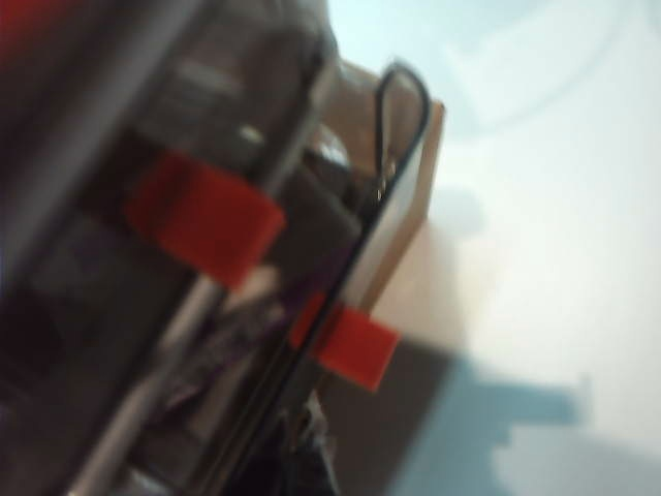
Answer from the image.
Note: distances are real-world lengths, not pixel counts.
<question>how far apart point (x=504, y=134) and point (x=635, y=380)</question>
<answer>14.5 centimetres</answer>
<question>Distance of point (x=504, y=134) from the lens?</question>
<answer>27.4 centimetres</answer>
<question>If I drew a straight line from point (x=540, y=341) to point (x=470, y=157), how long would it be?</question>
<answer>10.8 centimetres</answer>
